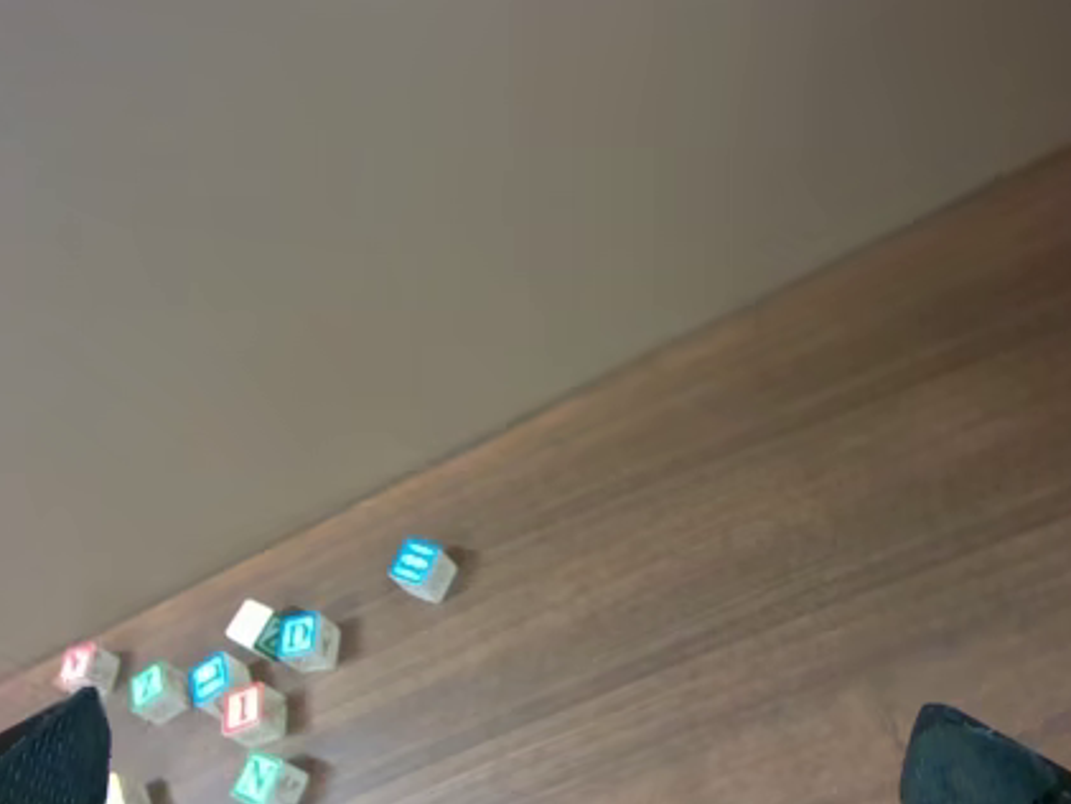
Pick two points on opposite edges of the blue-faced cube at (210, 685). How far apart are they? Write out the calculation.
True size ≈ 4.2 cm
Edges: (194, 705), (235, 657)
Size in the image = √((235 - 194)² + (705 - 657)²) = 63 px
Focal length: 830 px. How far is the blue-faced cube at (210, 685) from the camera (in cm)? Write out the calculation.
Distance = focal length × true size / size in the image = 830 × 4.2 / 63 = 55.3 cm
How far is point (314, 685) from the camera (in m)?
0.57
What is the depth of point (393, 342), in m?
0.58
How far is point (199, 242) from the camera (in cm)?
49.2
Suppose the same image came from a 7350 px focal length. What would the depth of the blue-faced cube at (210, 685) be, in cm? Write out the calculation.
Distance = focal length × true size / size in the image = 7350 × 4.2 / 63 = 490.0 cm
